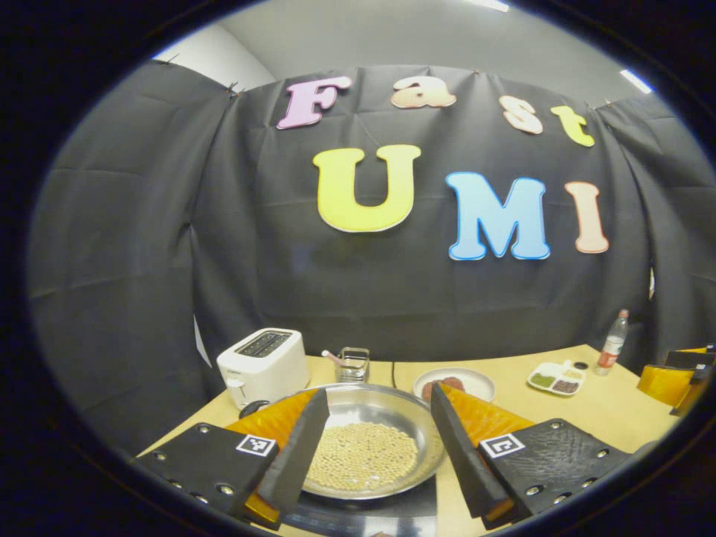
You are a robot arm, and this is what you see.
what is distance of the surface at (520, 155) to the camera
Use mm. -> Around 640 mm.
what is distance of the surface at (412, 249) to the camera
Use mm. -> Around 711 mm.
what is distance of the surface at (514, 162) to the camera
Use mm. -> Around 646 mm.
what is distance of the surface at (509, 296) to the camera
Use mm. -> Around 671 mm.
